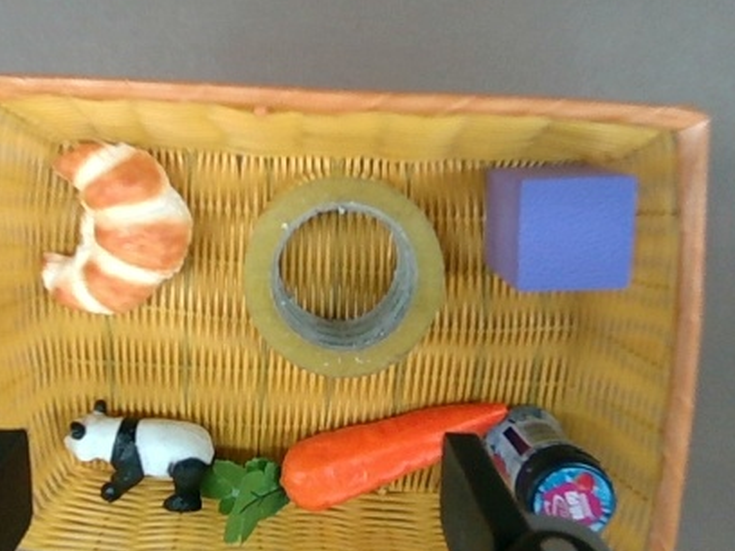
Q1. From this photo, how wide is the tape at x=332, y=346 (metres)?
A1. About 0.11 metres.

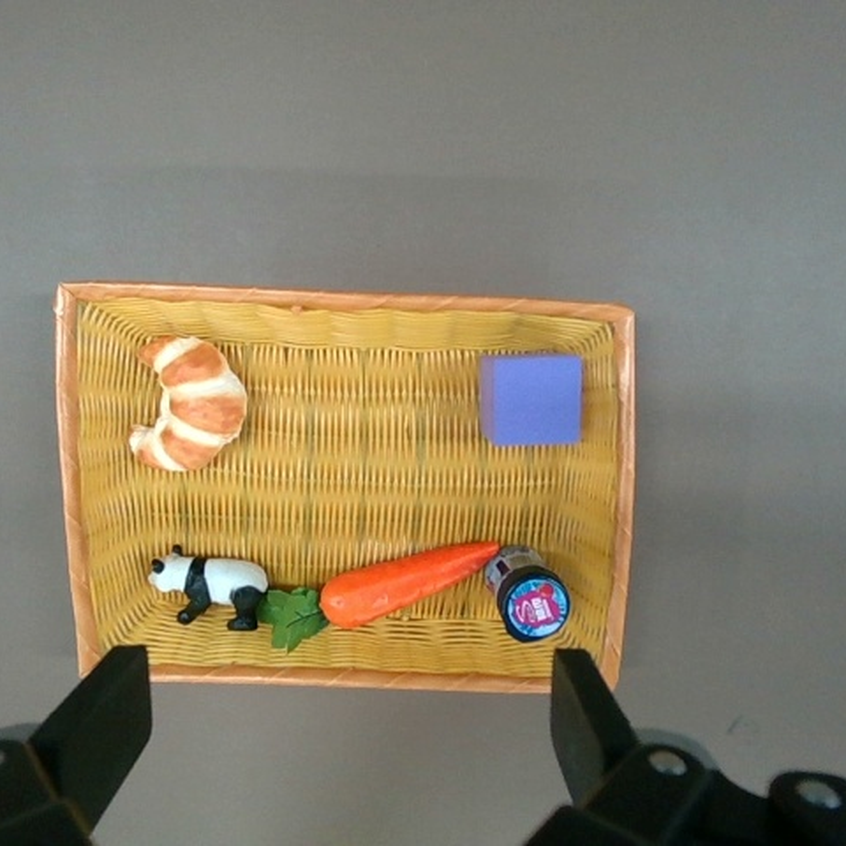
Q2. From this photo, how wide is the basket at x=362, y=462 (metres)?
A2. About 0.28 metres.

